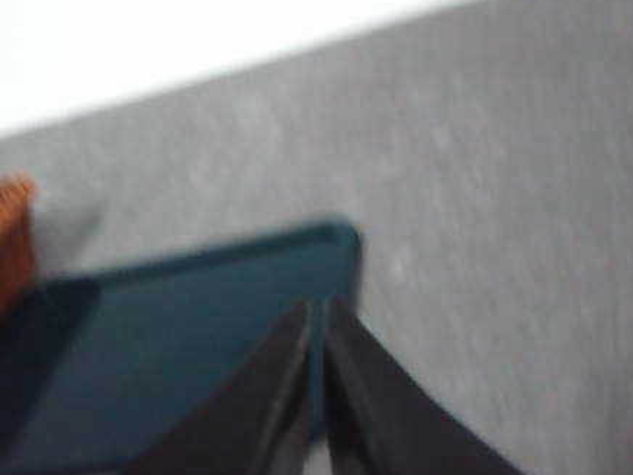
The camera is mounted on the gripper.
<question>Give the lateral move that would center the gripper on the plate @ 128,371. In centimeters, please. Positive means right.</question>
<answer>-10.6</answer>
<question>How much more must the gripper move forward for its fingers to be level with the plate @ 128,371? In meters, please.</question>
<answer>0.204</answer>
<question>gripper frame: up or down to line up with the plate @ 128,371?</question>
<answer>down</answer>
